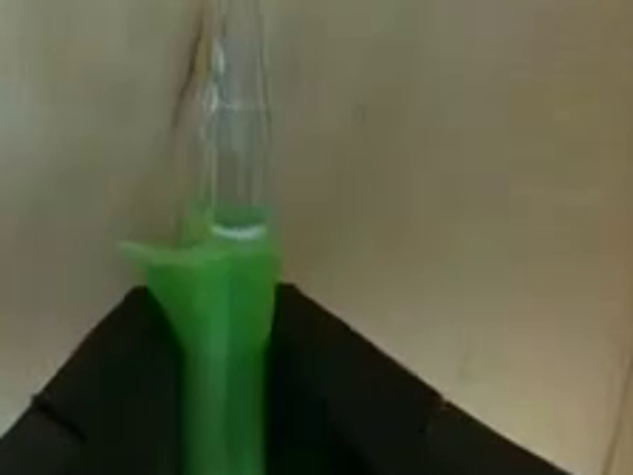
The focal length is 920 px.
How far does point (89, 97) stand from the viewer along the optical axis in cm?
9.3

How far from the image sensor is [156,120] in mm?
96

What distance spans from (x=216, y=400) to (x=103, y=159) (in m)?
0.03

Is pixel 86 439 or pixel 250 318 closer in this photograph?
pixel 86 439

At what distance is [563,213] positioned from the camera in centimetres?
11.5

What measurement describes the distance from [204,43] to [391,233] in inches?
1.22

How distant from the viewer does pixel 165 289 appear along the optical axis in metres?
0.09

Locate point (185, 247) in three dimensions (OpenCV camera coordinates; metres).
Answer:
(-0.014, 0.001, 0.098)

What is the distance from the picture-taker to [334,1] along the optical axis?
100 mm

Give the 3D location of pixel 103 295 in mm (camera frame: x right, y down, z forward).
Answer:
(-24, 6, 100)

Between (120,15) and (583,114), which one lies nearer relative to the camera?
(120,15)

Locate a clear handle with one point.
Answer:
(238, 142)

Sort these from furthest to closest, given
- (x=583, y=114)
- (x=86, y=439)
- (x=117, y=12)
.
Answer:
(x=583, y=114), (x=117, y=12), (x=86, y=439)

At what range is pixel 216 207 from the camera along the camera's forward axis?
0.10 meters

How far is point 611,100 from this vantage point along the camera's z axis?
0.11 meters

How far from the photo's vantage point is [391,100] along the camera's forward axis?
10.5 centimetres

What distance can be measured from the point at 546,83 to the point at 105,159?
5.1 centimetres

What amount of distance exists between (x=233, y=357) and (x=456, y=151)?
3.6cm
